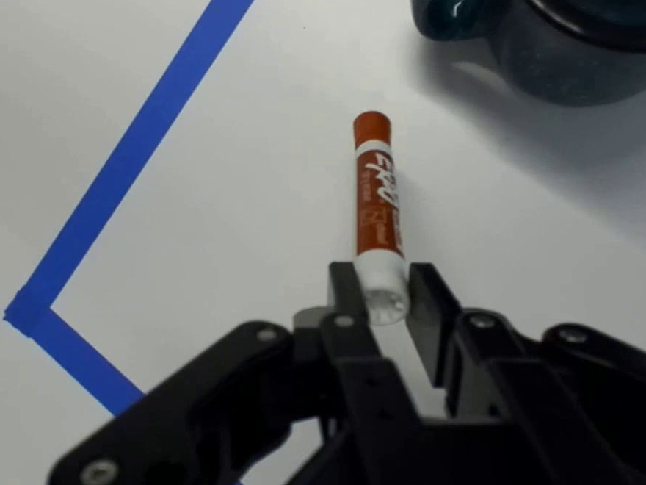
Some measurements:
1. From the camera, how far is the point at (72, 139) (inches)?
13.0
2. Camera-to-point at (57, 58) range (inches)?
13.2
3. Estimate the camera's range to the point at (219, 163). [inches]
12.2
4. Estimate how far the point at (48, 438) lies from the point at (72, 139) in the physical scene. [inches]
7.4
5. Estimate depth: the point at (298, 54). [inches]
11.9
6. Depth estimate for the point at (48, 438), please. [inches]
12.9
